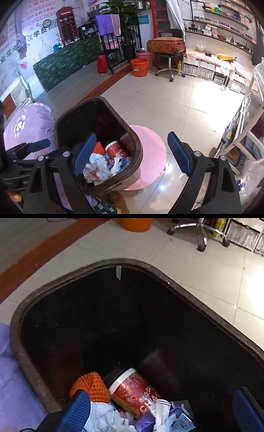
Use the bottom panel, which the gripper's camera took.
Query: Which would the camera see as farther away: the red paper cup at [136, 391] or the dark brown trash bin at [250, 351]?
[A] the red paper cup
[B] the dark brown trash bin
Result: [A] the red paper cup
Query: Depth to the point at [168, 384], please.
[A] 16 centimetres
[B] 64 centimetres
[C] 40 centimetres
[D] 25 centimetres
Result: [C] 40 centimetres
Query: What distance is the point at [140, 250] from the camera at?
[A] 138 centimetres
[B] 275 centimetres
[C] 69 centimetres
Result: [A] 138 centimetres
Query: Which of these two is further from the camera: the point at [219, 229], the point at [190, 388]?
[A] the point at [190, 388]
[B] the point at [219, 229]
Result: [B] the point at [219, 229]
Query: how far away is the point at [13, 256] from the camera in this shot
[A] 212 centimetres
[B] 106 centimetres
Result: [B] 106 centimetres
